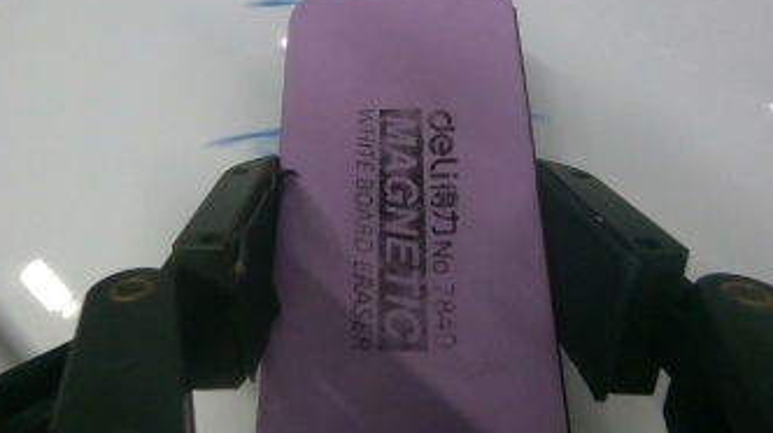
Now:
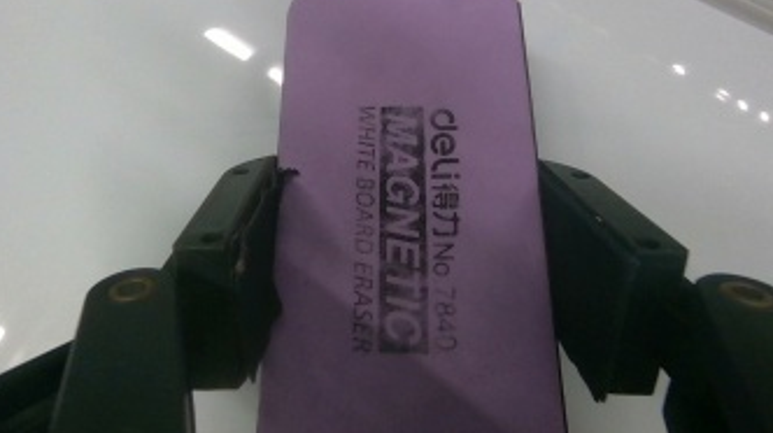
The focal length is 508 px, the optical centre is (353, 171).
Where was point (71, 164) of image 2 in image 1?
[199, 19]
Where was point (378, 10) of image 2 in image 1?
moved
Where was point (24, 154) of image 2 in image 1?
[162, 11]
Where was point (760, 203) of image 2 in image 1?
out of view
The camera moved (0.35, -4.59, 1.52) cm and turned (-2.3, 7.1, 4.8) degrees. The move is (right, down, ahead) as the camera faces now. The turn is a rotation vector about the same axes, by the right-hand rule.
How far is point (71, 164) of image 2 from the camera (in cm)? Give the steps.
Match in image 1: (199, 19)
Lens distortion: small
Corrected for the turn = (199, 19) rotated by (2.3, -7.1, -4.8) degrees = (111, 5)
Parallax in y = 5 - 164 = -159 px
Pixels from centre = 5 - 171 = -166 px
Depth = (focal length × move down - pixels from centre × move ahead) / parallax = (508 × (-4.59) - (-166) × 1.52) / (-159) = (-2331.72 - (-252.32)) / (-159) = -2079.4 / (-159) = 13.1 cm
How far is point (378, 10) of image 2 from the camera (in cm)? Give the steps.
Match in image 1: it moved, so can't triangulate
Estimated depth ≈ 9.6 cm
